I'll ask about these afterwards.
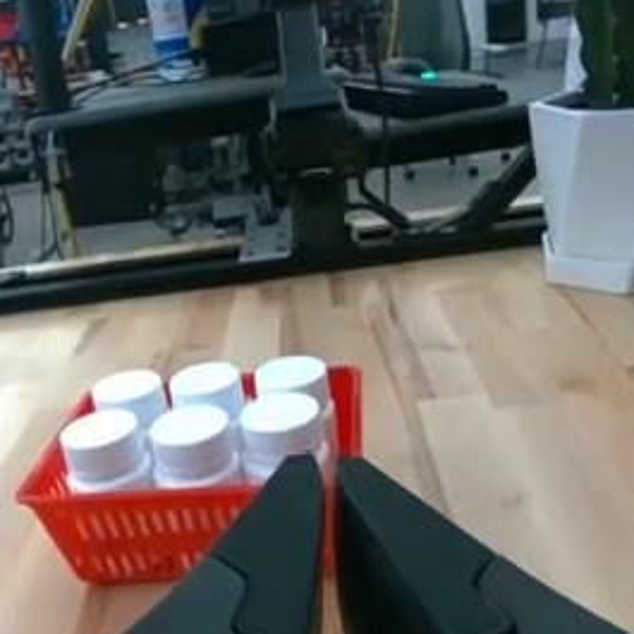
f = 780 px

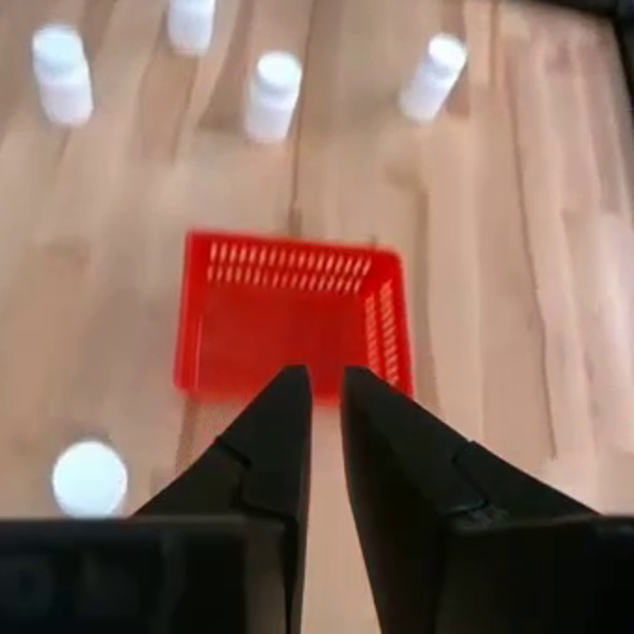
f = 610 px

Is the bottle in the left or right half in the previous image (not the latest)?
left

